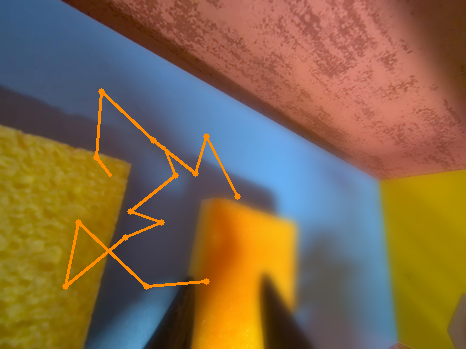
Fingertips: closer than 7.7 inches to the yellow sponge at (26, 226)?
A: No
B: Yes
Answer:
B
